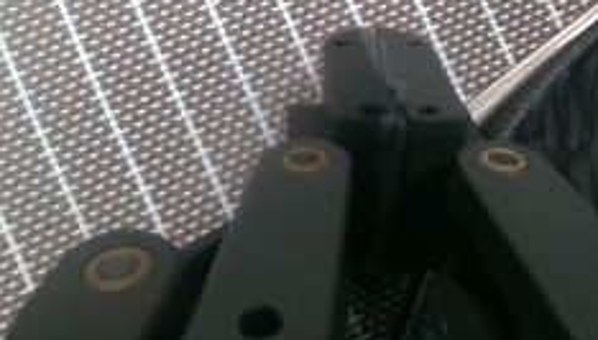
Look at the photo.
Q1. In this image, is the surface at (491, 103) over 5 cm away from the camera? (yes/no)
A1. Yes

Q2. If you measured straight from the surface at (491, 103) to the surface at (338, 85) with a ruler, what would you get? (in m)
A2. Close to 0.038 m.

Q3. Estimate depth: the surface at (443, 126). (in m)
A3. That's 0.080 m.

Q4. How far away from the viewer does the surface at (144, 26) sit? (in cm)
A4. The camera is 10.7 cm from the surface at (144, 26).

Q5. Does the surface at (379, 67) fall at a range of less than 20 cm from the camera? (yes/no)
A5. Yes

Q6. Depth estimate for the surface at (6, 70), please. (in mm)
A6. Close to 106 mm.

